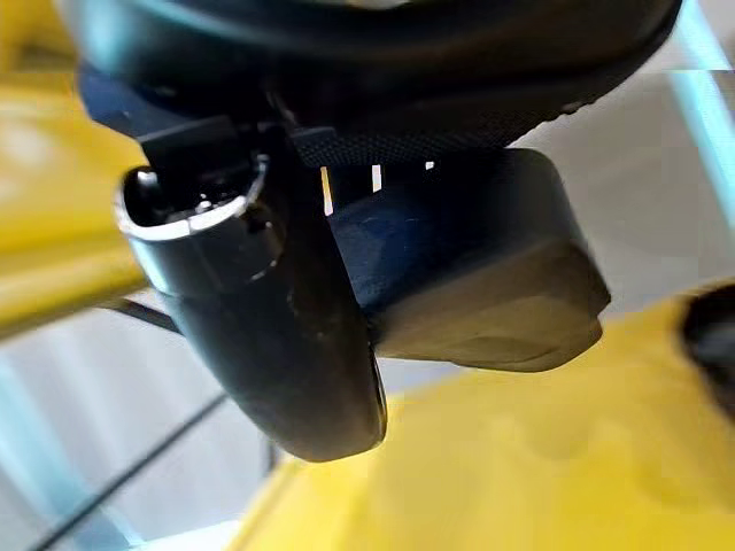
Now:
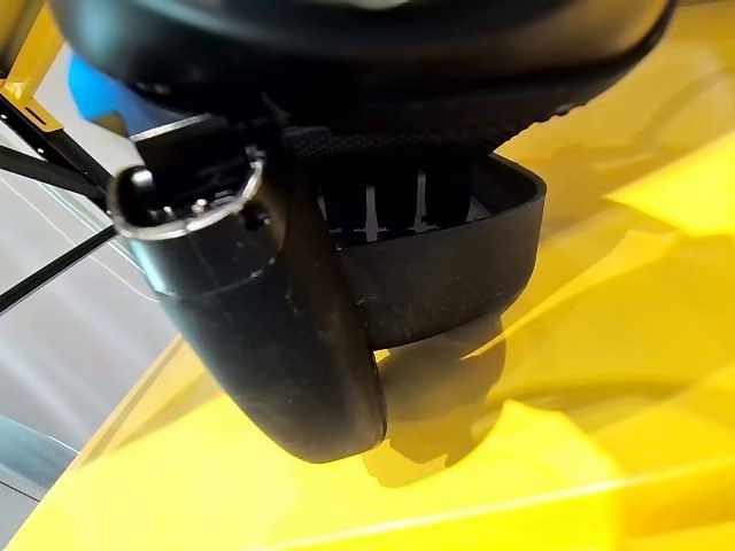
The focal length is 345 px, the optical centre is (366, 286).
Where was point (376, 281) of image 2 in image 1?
moved
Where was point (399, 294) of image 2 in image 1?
moved
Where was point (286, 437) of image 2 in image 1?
on the gripper
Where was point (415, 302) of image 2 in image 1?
moved
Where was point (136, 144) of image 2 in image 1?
on the gripper
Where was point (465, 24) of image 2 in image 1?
on the gripper
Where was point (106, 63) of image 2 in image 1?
on the gripper
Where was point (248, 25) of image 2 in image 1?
on the gripper
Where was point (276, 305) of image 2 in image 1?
on the gripper
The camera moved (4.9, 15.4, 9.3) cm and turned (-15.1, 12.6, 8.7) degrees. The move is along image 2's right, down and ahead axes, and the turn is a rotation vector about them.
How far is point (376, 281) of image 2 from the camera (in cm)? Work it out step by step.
Match in image 1: it moved, so can't triangulate
Depth ≈ 7.8 cm
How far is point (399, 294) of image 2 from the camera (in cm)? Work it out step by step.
Match in image 1: it moved, so can't triangulate
Depth ≈ 8.1 cm
